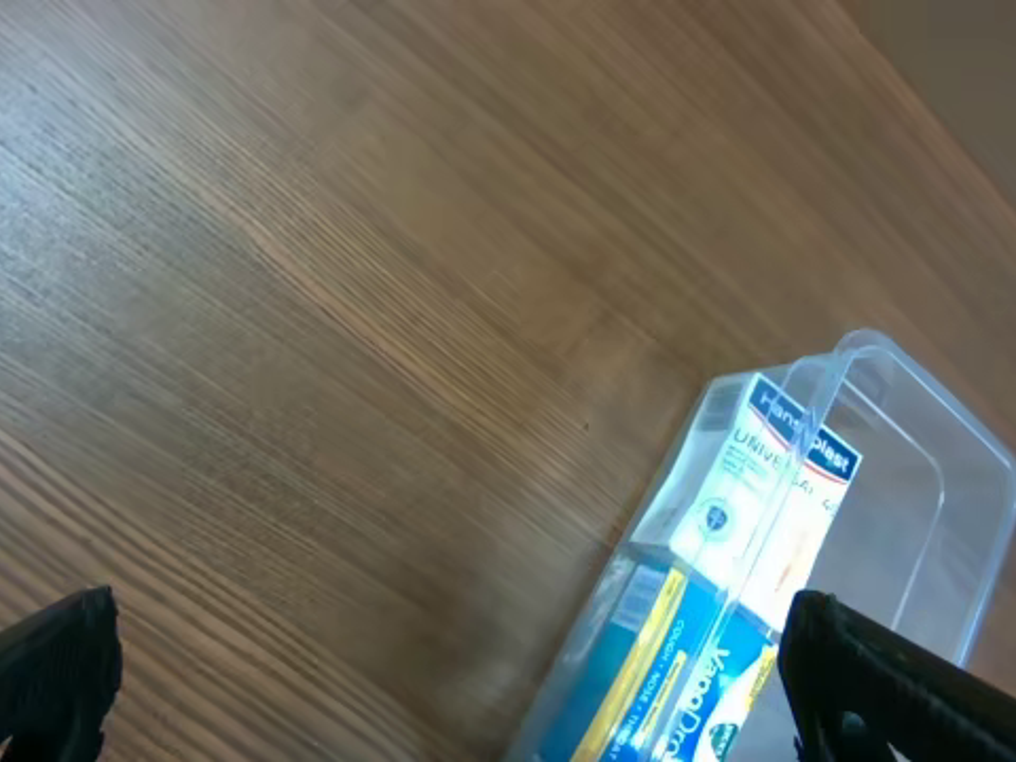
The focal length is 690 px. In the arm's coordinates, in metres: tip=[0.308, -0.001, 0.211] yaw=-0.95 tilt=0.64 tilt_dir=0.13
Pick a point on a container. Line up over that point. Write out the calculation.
Container: pixel (887, 530)
Where the gripper would land: (282, 504)
Gap right in the image ≈ 0.358 m
Gap up in the image ≈ -0.021 m
Image right, in the arm's axes = (cos(yaw), sin(yaw)) = (cos(-0.95), sin(-0.95)) = (0.582, -0.813)
Image up, in the arm's axes = (-sin(yaw), cos(yaw)) = (0.813, 0.582)
Move = gap right × image right + gap up × image up = 0.358 × (0.582, -0.813) + (-0.021) × (0.813, 0.582) = (0.191, -0.303) m
Goal = tip + move = (0.308, -0.001) + (0.191, -0.303) = (0.499, -0.304) m
Distance to move = √(0.191² + (-0.303)²) = 0.358 m
Lined up to begin with (within 0.02 m)? 0.358 ≥ 0.02, so no
